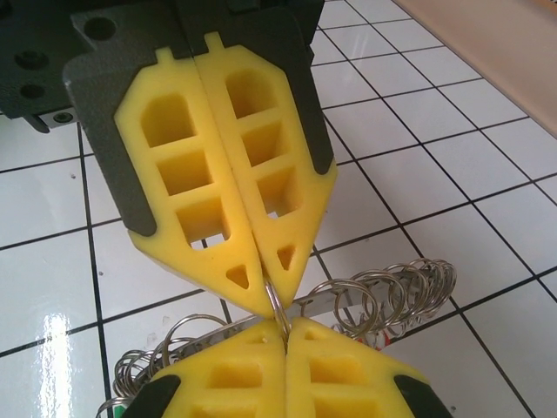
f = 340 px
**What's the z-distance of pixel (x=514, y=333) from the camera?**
I'd say 0.306 m.

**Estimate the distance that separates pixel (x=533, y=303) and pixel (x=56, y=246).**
They're about 0.453 m apart.

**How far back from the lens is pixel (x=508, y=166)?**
The camera is 0.434 m from pixel (x=508, y=166).

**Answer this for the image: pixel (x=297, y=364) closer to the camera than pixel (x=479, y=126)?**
yes

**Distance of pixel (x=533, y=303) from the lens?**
Pixel (x=533, y=303) sits about 0.325 m away.

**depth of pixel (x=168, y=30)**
Depth: 0.076 m.

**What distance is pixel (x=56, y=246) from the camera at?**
That's 0.317 m.

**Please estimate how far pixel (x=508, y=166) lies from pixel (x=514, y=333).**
Straight line: 0.226 m.

